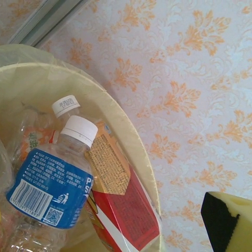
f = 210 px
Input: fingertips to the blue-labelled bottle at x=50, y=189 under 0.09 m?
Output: yes
